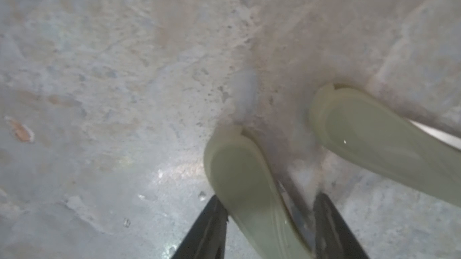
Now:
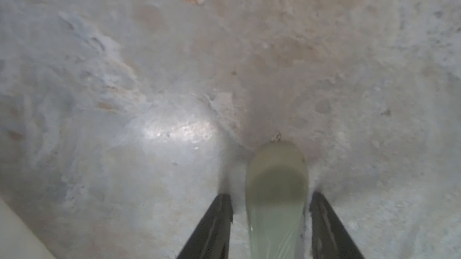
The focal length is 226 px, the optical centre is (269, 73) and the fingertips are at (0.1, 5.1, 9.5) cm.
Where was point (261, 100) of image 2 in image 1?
[102, 197]
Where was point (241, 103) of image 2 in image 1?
[89, 202]
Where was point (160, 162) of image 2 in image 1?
[48, 251]
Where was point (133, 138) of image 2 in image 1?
[20, 237]
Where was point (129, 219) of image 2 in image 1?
out of view
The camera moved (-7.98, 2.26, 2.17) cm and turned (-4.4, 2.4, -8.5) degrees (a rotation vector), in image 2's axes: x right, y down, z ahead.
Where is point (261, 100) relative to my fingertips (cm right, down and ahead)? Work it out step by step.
Same point in image 1: (102, 197)
Lens distortion: small
With the camera's turn undone = (102, 197) rotated by (4.4, -2.4, 8.5) degrees = (78, 153)
Parallax in x = 78 - 261 = -183 px
Pixels from centre = 78 - 269 = -191 px
Depth = (focal length * move right - pixels from centre * move ahead) / parallax = (226 * (-7.98) - (-191) * 2.17) / (-183) = (-1803.48 - (-414.47)) / (-183) = -1389.01 / (-183) = 7.6 cm
Right of the camera = (x - centre x) * depth / focal length = (261 - 269) * 7.6 / 226 = -0.3 cm
Down from the camera = (y - centre y) * depth / focal length = (100 - 73) * 7.6 / 226 = 0.9 cm
Offset = (right, down, depth) - fingertips = (-0.3, 0.9, 7.6) - (0.1, 5.1, 9.5) = (-0.4, -4.2, -1.9) cm
Would the fingertips close on that exact spot? no
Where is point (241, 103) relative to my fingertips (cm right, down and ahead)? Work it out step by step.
Same point in image 1: (89, 202)
Lens distortion: small
With the camera's turn undone = (89, 202) rotated by (4.4, -2.4, 8.5) degrees = (64, 156)
Parallax in x = 64 - 241 = -177 px
Pixels from centre = 64 - 269 = -205 px
Depth = (focal length * move right - pixels from centre * move ahead) / parallax = (226 * (-7.98) - (-205) * 2.17) / (-177) = (-1803.48 - (-444.85)) / (-177) = -1358.63 / (-177) = 7.7 cm
Right of the camera = (x - centre x) * depth / focal length = (241 - 269) * 7.7 / 226 = -1.0 cm
Down from the camera = (y - centre y) * depth / focal length = (103 - 73) * 7.7 / 226 = 1.0 cm
Offset = (right, down, depth) - fingertips = (-1.0, 1.0, 7.7) - (0.1, 5.1, 9.5) = (-1.1, -4.1, -1.8) cm
Would the fingertips close on that exact spot? no
